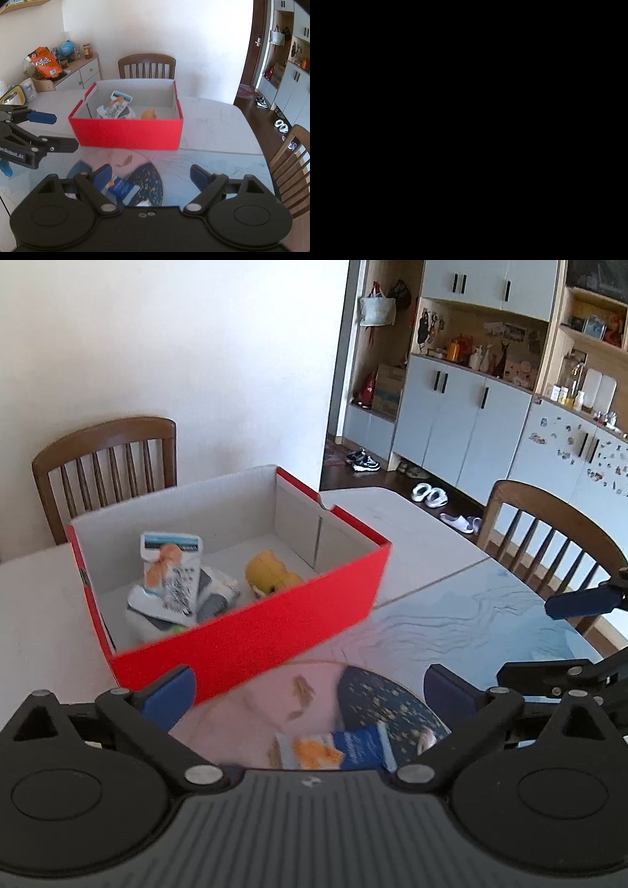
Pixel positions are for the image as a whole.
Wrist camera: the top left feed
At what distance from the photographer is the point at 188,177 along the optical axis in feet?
1.065

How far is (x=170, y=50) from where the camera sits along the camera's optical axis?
1018 millimetres

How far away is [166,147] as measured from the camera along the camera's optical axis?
0.373 metres

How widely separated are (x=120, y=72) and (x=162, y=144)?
0.912 meters

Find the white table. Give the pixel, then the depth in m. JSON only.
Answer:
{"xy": [213, 124], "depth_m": 0.461}

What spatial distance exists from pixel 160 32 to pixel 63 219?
3.931 ft

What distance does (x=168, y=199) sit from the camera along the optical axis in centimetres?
28.5

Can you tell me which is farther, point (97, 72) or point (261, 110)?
point (261, 110)

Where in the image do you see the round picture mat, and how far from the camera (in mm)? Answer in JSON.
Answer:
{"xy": [149, 174], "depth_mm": 331}

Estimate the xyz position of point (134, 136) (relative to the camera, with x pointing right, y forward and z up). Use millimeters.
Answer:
(-43, 344, -8)

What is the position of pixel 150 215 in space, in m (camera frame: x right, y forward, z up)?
(-0.001, 0.054, -0.035)

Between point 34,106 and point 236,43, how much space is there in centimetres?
145.1

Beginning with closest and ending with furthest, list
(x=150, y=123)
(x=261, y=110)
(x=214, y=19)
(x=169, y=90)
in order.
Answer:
(x=150, y=123), (x=169, y=90), (x=214, y=19), (x=261, y=110)

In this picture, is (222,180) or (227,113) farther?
(227,113)

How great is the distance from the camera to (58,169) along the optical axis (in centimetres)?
32.8

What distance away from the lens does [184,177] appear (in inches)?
12.74

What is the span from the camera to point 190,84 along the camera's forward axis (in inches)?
47.32

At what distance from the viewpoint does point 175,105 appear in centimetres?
40.9

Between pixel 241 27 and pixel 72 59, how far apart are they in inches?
58.39
